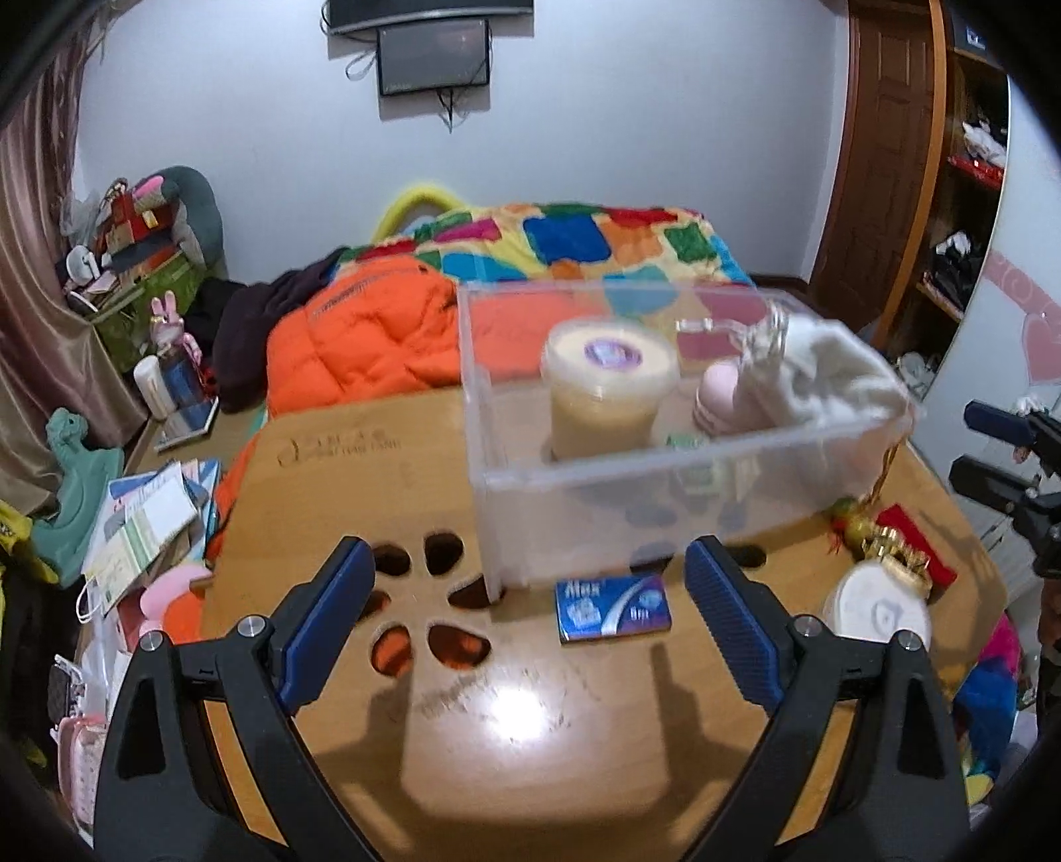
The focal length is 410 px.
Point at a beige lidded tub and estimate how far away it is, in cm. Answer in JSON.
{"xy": [607, 392], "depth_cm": 17.2}
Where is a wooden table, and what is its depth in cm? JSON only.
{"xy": [531, 743], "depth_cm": 11.7}
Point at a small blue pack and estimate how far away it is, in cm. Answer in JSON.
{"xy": [614, 607], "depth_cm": 15.4}
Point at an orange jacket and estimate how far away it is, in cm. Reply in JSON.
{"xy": [359, 339], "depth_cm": 33.7}
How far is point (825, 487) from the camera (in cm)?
17.4
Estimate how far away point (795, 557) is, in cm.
17.5
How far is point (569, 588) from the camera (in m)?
0.162
